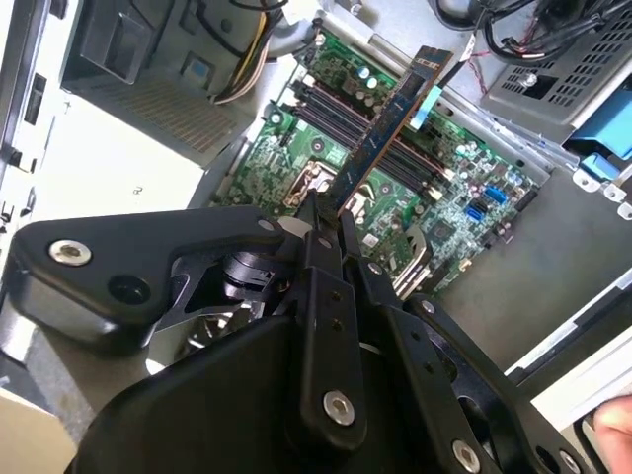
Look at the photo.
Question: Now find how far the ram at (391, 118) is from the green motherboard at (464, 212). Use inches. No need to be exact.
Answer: 10in.

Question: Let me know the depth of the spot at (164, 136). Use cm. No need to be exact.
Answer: 22cm.

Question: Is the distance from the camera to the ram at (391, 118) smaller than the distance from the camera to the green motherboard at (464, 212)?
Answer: Yes.

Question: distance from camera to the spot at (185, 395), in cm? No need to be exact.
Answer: 6cm.

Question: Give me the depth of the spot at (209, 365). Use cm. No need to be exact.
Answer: 7cm.

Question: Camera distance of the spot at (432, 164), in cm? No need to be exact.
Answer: 34cm.

